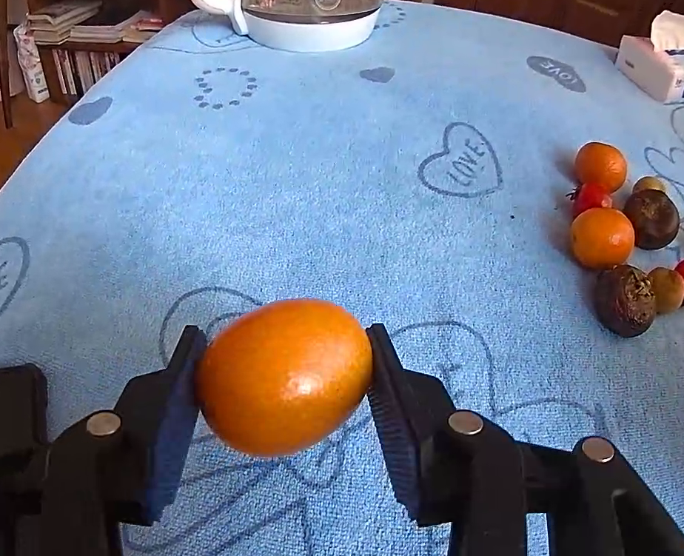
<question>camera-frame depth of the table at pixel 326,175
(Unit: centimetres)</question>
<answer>26.8 cm</answer>
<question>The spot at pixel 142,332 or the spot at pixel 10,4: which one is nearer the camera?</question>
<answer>The spot at pixel 142,332</answer>
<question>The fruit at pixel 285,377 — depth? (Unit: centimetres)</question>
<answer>9.5 cm</answer>
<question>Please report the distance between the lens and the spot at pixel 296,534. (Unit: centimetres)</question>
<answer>14.3 cm</answer>
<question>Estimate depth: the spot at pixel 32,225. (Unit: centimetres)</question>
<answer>21.3 cm</answer>
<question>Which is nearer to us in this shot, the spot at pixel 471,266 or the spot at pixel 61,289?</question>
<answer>The spot at pixel 61,289</answer>
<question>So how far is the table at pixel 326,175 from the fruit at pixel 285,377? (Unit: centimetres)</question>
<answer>19.2 cm</answer>
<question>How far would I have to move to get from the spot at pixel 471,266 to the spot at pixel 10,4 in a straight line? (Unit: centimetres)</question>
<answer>232.5 cm</answer>
